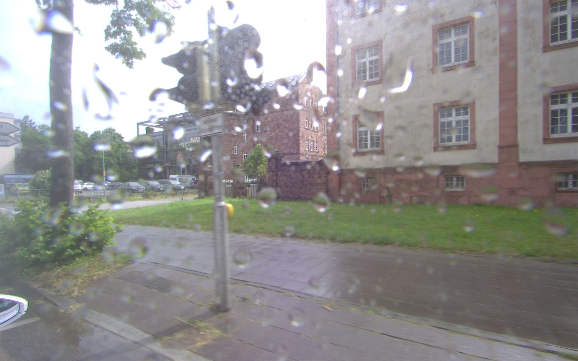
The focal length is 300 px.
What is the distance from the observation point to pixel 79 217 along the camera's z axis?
560cm

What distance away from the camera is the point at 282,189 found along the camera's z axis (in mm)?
17201

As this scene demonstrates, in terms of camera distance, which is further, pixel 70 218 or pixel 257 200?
pixel 257 200

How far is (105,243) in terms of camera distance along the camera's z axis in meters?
5.80

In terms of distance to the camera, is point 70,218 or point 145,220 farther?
point 145,220

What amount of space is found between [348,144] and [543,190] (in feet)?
26.4

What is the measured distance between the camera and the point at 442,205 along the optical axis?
11308 millimetres

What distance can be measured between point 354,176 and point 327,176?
141cm

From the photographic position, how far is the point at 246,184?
1942 cm

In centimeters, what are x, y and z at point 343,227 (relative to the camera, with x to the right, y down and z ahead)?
(129, 96, 712)

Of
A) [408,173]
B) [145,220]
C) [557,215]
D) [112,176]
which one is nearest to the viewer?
[557,215]

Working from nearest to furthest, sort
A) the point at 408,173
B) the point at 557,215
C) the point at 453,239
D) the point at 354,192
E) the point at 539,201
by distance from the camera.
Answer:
1. the point at 453,239
2. the point at 557,215
3. the point at 539,201
4. the point at 408,173
5. the point at 354,192

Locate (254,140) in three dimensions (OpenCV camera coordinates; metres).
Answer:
(-6.75, -8.56, 57.55)

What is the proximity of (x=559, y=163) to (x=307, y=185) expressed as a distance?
10.4 metres

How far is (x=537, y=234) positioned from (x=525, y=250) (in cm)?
131

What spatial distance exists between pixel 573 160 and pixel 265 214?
11.3m

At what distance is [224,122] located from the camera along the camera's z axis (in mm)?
2978

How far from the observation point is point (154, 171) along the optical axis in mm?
77314

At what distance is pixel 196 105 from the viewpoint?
3.08m

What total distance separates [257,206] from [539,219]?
30.2 ft

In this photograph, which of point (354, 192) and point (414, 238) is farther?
point (354, 192)

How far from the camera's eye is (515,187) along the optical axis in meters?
11.6

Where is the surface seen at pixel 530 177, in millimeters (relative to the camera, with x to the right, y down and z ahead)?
(9271, -333, 11371)
